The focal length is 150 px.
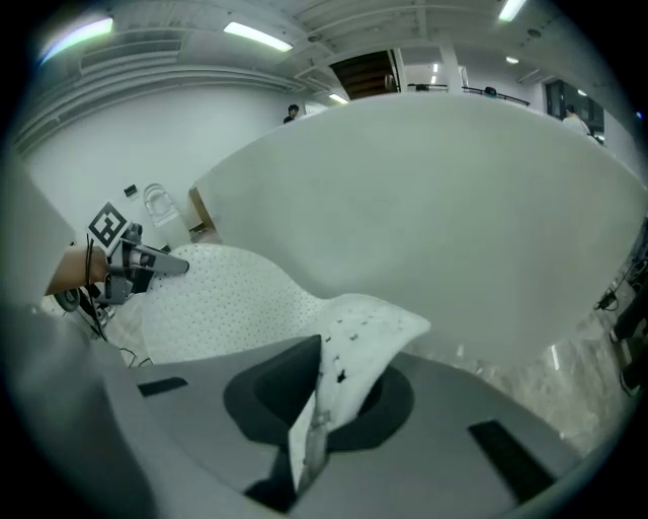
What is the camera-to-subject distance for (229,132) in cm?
204.0

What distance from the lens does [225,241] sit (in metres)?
0.716

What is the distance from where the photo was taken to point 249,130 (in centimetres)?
234.6

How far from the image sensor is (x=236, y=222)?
0.549 meters

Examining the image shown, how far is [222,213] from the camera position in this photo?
0.571m

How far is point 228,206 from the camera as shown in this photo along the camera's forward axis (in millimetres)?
511

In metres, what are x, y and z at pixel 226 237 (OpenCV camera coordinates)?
(-0.498, -0.117, 0.681)

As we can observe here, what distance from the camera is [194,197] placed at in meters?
1.785

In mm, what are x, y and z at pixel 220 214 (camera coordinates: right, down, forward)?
(-468, -207, 583)

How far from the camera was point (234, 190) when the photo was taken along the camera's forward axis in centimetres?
44.2

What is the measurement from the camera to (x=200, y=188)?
547 millimetres
